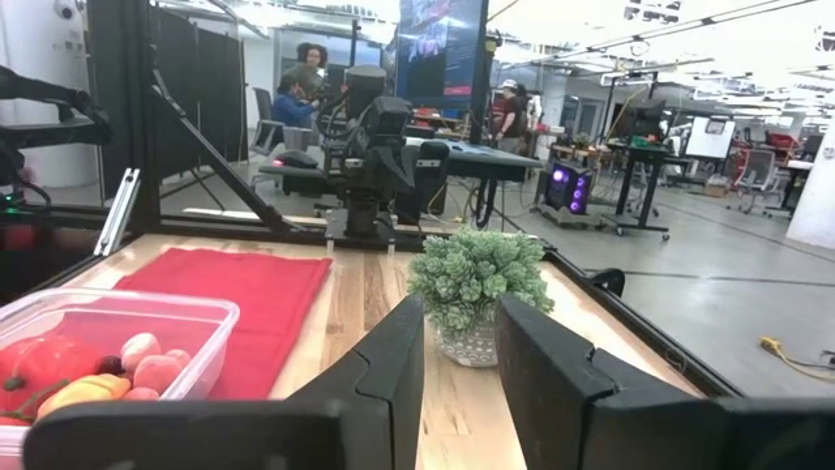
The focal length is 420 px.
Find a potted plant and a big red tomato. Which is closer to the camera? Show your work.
Potted plant: pixel (476, 265), depth ≈ 39.7 cm
Big red tomato: pixel (45, 359), depth ≈ 29.4 cm
Compare the depths: 29.4 < 39.7
Answer: big red tomato
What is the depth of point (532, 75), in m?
5.18
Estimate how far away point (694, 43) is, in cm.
490.8
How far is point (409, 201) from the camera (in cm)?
115.0
